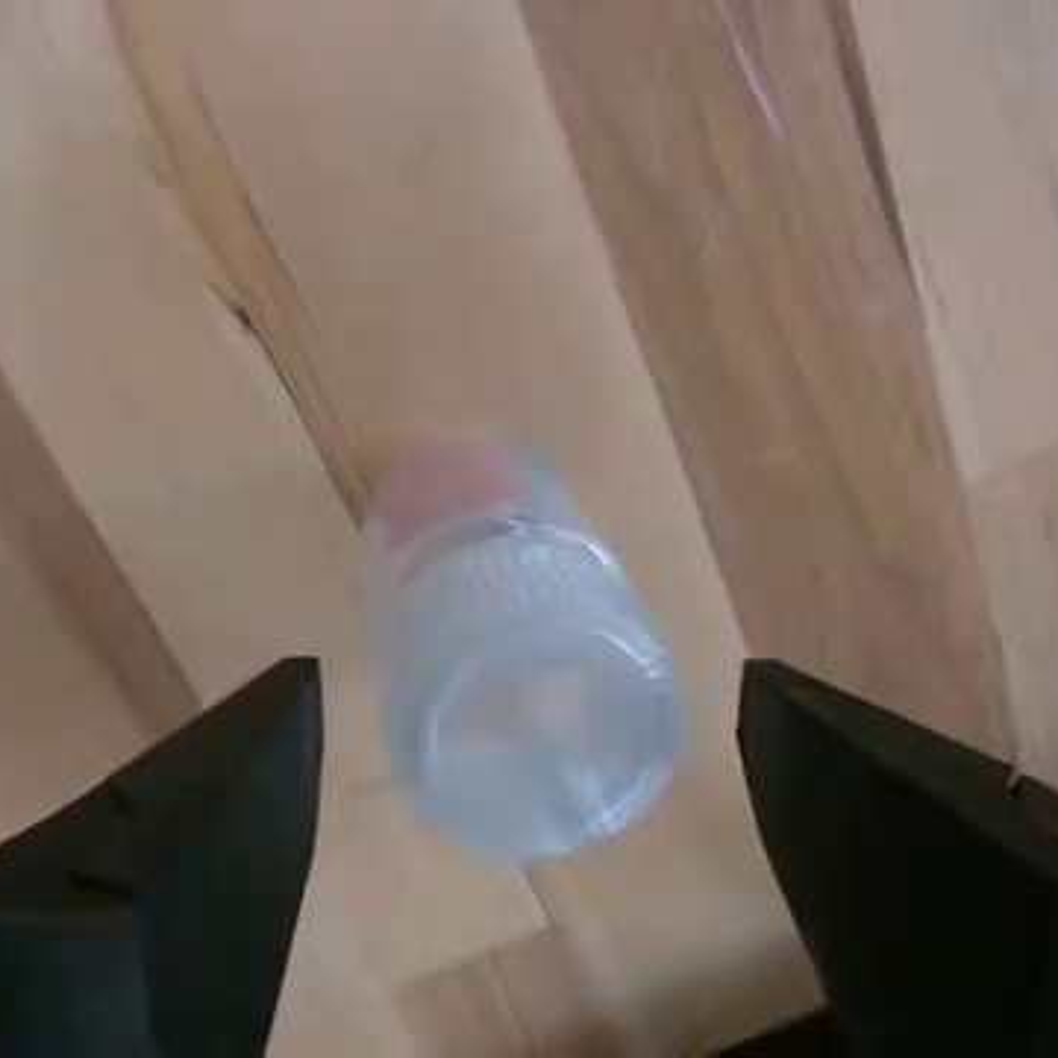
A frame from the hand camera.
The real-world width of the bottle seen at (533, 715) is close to 28mm.
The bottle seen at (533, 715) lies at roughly 93mm from the camera.
